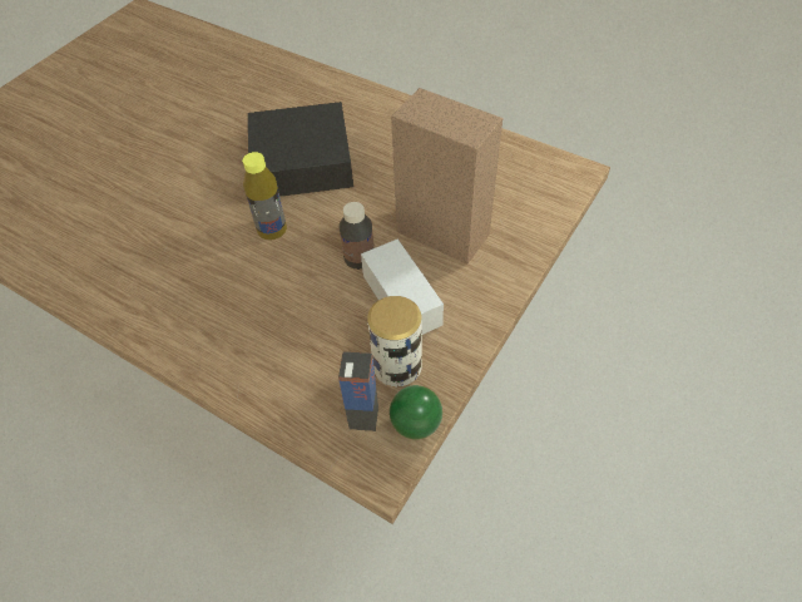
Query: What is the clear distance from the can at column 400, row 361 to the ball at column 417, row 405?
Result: 1 in
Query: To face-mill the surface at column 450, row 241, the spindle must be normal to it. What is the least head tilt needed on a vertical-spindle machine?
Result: 90 deg
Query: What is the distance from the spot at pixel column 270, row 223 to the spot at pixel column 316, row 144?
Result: 7 in
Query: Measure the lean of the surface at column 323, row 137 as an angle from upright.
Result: 90 deg
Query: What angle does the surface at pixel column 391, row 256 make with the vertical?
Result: 90 deg
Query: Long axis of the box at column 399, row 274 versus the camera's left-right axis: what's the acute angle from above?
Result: 62 deg
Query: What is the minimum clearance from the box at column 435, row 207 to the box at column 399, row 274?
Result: 2 in
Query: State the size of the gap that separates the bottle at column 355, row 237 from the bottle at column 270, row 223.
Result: 4 in
